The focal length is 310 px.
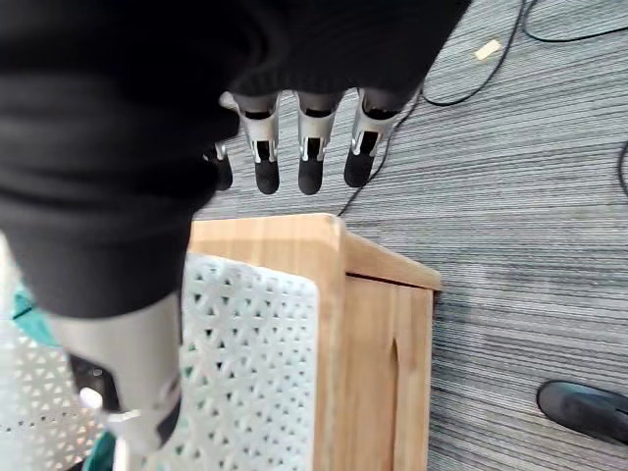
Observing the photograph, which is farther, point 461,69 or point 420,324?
point 461,69

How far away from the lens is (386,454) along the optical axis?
1.009 ft

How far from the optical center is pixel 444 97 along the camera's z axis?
0.56m

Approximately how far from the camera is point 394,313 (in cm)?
32.5

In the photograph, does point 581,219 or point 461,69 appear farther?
point 461,69

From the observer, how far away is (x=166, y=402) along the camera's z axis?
7.8 cm

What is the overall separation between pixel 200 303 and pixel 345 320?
12.0 cm

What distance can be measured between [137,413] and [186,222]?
4.9 centimetres

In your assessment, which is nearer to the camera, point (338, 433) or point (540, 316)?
point (338, 433)

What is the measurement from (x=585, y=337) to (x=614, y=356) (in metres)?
0.04

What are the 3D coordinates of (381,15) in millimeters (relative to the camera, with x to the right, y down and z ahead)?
(14, -45, 59)

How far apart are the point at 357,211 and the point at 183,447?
1.804ft

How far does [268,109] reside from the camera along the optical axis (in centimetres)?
12.9

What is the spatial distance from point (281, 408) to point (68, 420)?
0.23 meters

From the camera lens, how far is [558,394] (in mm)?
420

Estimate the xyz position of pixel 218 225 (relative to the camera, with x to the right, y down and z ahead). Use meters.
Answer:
(-0.073, -0.022, 0.253)

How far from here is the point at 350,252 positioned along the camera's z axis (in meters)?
0.23

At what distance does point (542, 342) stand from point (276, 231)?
45.2 centimetres

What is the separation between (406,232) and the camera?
567 millimetres

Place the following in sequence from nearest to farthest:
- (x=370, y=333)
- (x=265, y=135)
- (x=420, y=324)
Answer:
(x=265, y=135) → (x=370, y=333) → (x=420, y=324)

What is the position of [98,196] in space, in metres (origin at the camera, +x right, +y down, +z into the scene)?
(-0.035, -0.009, 0.051)

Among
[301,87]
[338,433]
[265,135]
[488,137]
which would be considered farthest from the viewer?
[488,137]

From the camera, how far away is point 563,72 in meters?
0.48
